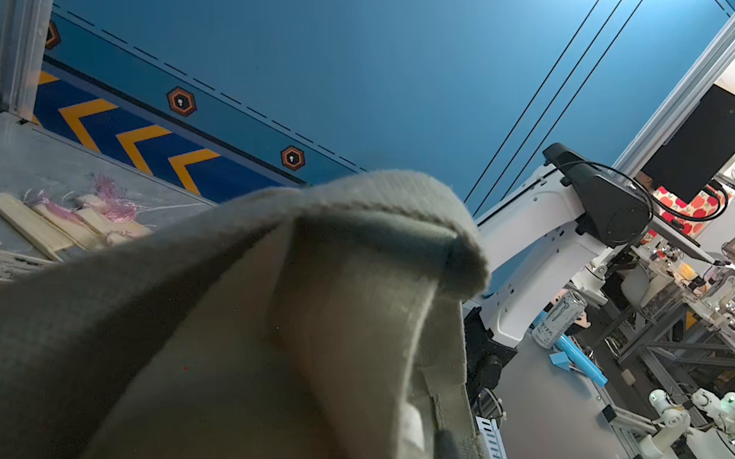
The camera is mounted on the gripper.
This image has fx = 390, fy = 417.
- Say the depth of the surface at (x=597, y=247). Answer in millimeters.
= 448
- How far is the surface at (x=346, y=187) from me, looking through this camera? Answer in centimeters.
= 7.3
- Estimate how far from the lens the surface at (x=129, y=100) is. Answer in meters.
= 0.734
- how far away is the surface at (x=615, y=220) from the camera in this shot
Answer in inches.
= 16.4
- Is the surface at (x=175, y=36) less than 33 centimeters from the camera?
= no
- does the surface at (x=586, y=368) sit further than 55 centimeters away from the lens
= yes
